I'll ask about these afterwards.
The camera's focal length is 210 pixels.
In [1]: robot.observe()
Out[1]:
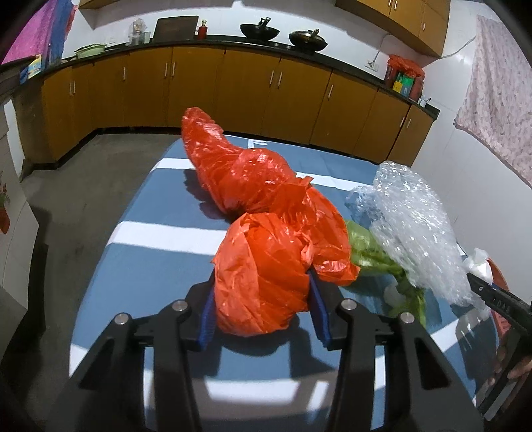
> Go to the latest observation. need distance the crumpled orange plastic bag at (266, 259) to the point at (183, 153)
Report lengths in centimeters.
26.1 cm
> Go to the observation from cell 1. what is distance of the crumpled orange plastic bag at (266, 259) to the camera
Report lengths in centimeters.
9.2 cm
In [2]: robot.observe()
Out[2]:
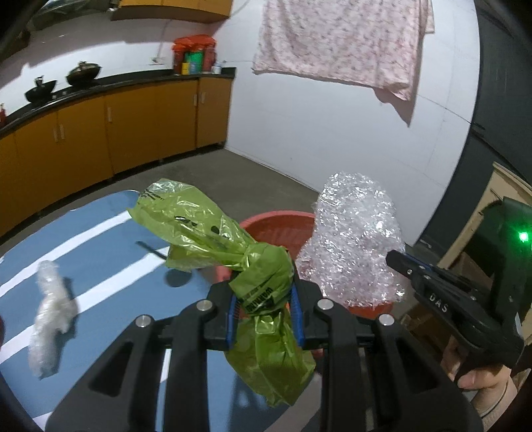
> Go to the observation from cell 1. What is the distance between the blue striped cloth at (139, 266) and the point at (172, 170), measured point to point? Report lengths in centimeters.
14.8 cm
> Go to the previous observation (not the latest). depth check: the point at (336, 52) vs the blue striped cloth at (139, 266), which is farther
the point at (336, 52)
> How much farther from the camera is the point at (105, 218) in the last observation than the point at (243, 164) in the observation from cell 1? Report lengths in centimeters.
11.9 cm
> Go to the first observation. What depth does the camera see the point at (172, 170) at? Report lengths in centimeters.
24.9 cm
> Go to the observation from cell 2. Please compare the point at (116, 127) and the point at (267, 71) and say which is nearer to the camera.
the point at (116, 127)
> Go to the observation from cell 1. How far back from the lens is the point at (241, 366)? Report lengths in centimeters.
10.9 cm
